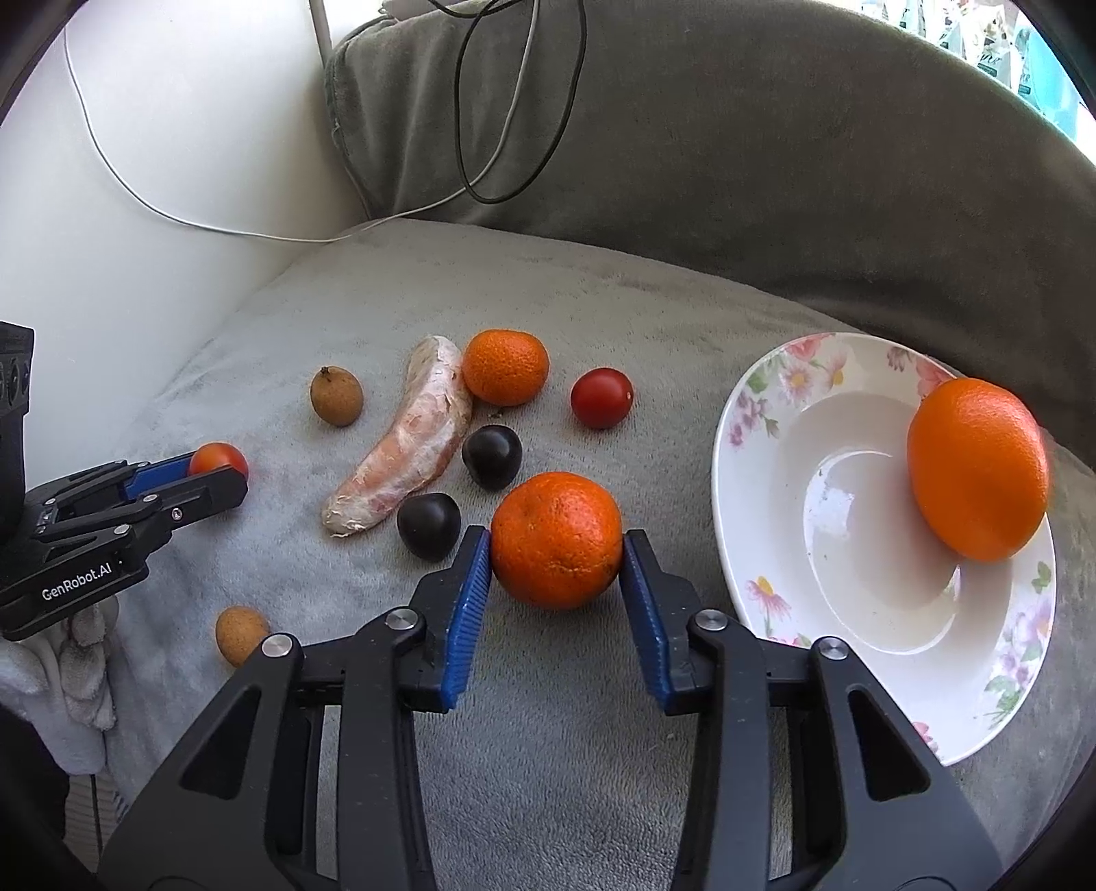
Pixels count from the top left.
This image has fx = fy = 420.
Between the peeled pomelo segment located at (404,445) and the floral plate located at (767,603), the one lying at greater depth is the peeled pomelo segment.
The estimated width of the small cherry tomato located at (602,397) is 2.6 cm.
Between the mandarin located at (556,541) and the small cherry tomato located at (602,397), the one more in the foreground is the mandarin.
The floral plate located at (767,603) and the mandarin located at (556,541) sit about 6.2 cm from each other.
